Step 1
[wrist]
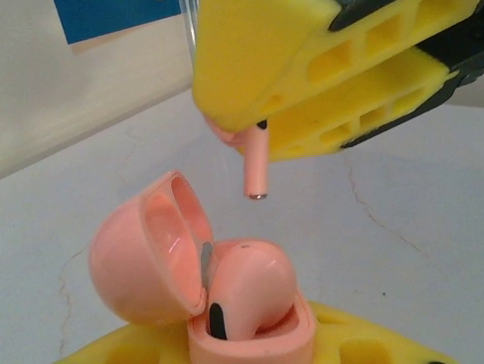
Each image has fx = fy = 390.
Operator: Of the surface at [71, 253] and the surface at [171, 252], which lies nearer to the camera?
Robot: the surface at [171, 252]
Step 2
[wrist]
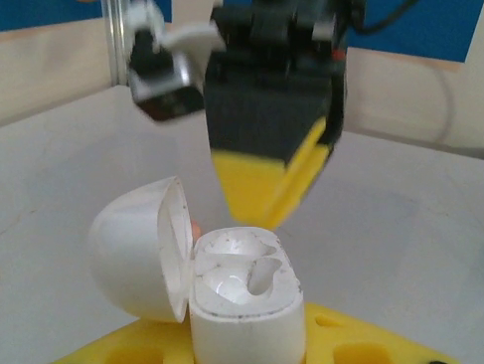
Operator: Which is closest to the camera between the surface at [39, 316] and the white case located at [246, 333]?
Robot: the white case located at [246, 333]
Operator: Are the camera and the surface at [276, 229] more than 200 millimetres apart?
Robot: yes
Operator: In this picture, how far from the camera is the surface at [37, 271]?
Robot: 336 millimetres
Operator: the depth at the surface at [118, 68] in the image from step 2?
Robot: 835 millimetres
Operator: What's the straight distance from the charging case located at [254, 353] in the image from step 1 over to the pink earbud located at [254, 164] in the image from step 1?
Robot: 47 millimetres
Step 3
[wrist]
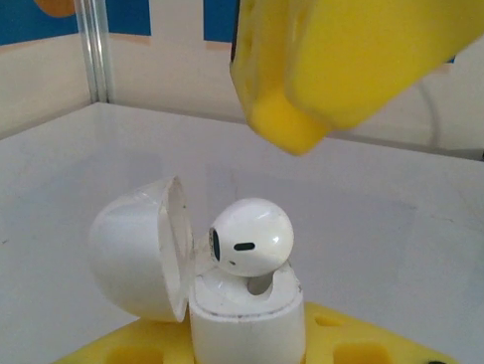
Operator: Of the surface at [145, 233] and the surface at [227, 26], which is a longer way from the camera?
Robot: the surface at [227, 26]
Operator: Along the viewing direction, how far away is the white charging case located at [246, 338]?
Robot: 60 millimetres
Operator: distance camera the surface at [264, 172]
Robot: 520 millimetres
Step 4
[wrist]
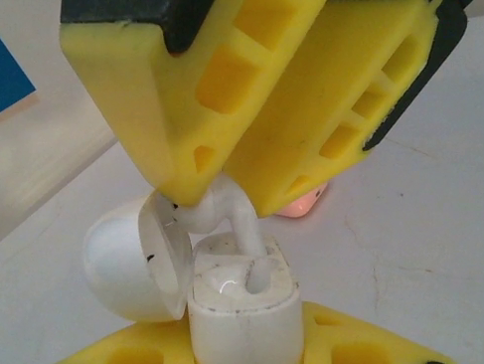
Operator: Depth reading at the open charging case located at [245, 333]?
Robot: 60 millimetres
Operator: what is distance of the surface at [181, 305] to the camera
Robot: 68 millimetres
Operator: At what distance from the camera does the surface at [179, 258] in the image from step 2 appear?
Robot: 73 millimetres
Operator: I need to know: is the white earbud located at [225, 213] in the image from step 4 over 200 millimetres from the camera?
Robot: no
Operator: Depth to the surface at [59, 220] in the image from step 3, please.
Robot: 408 millimetres
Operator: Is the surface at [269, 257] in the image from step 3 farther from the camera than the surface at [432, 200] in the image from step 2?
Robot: no
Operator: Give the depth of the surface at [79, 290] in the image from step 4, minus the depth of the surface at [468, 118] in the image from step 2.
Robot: -250 millimetres
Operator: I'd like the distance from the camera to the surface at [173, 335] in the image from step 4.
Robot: 71 millimetres
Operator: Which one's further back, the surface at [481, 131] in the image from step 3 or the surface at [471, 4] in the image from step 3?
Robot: the surface at [481, 131] in the image from step 3
